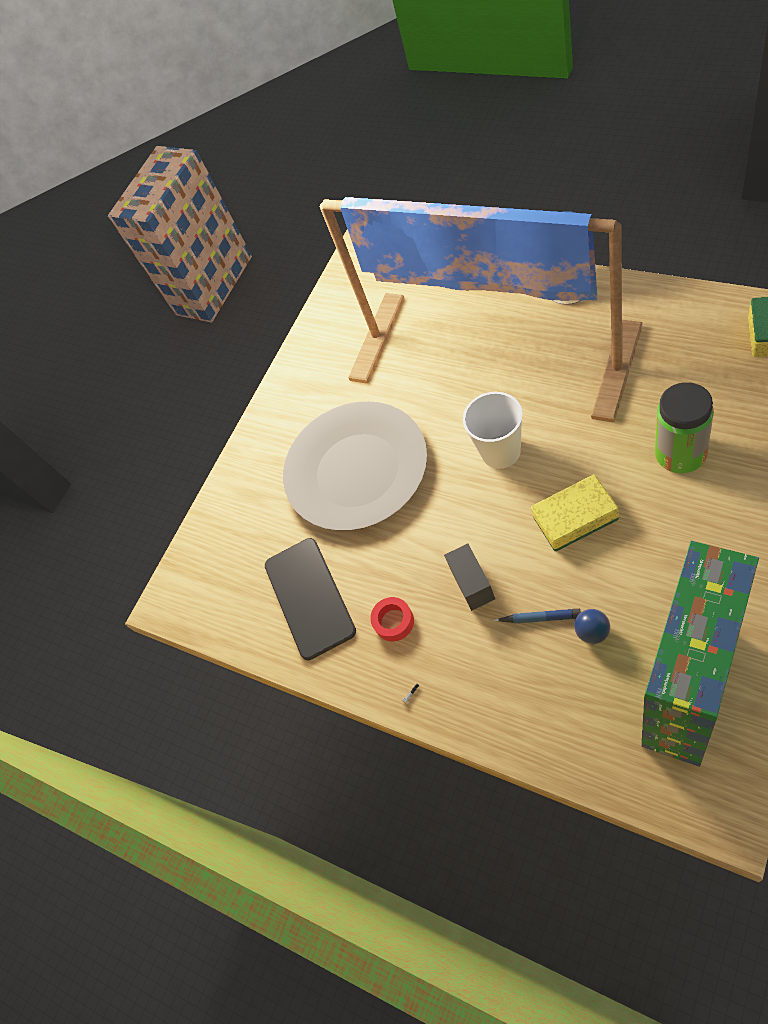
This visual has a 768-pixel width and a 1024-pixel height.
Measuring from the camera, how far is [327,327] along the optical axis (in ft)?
4.26

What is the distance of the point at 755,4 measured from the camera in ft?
8.61

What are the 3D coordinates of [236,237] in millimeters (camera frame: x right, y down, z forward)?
(-445, -828, 2557)

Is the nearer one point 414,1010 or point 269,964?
point 414,1010

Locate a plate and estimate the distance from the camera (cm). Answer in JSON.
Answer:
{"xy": [354, 465], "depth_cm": 116.2}

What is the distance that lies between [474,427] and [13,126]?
255.0cm

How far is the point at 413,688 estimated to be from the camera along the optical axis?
991mm

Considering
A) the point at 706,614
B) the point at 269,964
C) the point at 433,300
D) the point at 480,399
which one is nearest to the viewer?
the point at 706,614

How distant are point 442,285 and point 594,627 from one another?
48.8 cm

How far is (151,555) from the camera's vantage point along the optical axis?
221.5 centimetres

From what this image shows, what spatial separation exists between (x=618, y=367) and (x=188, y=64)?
246.2 cm

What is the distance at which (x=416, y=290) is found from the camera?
128.9 cm

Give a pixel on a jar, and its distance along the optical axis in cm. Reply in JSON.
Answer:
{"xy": [683, 427], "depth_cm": 95.3}

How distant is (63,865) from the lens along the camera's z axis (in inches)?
74.04

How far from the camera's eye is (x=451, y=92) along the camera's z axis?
109.71 inches

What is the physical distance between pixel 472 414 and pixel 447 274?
0.18m

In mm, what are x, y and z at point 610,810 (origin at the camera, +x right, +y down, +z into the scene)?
(236, 311, 884)

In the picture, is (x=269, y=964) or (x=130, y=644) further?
(x=130, y=644)

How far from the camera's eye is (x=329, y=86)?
2.96 meters
